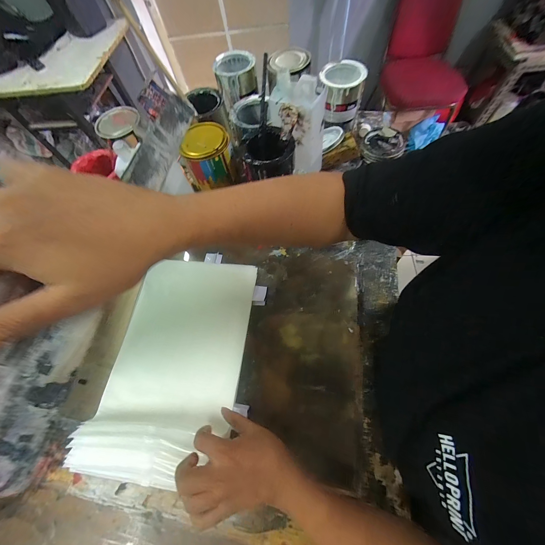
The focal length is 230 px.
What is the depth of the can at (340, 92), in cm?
59.8
